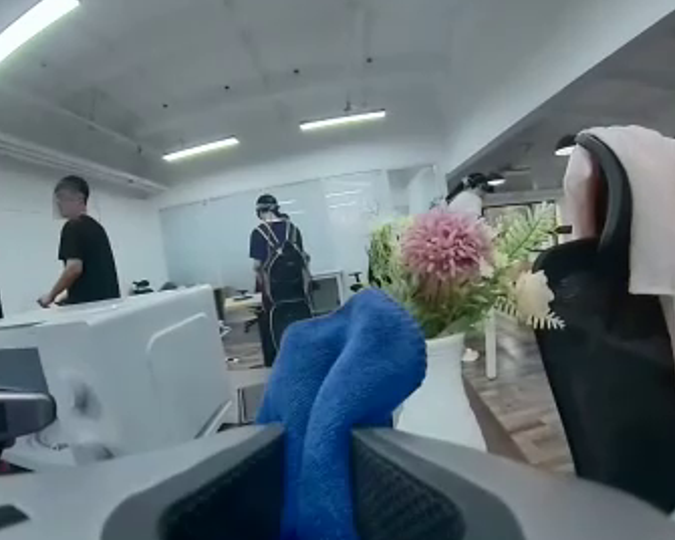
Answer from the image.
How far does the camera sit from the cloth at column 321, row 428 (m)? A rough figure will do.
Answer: Depth: 0.10m.
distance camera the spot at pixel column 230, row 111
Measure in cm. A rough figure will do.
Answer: I'd say 466cm.
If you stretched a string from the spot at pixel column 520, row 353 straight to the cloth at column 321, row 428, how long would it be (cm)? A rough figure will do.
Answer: About 286cm.
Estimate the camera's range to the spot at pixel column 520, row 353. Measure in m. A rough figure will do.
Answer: Approximately 2.38m.
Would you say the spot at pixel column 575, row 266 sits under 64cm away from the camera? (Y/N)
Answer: Y
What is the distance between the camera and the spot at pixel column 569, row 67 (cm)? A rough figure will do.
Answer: Estimated at 197cm.
